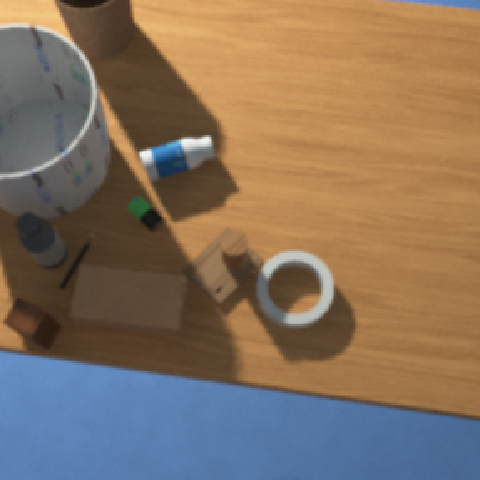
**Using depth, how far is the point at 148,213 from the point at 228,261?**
about 0.136 m

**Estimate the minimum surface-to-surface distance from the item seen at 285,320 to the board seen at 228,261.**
about 0.008 m

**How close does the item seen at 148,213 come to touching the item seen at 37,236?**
about 0.102 m

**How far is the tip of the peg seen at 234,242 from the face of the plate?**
about 0.060 m

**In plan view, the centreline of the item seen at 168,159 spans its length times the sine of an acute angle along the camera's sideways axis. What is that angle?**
about 73 deg

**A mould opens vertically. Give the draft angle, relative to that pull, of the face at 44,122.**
about 90 deg

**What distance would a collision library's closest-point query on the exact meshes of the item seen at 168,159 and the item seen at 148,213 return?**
about 0.025 m

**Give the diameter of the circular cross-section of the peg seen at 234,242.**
about 0.036 m

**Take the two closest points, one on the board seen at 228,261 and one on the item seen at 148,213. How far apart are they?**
about 0.070 m

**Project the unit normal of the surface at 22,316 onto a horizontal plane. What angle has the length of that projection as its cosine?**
about 90 deg

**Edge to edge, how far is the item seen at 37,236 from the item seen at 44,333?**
about 0.066 m

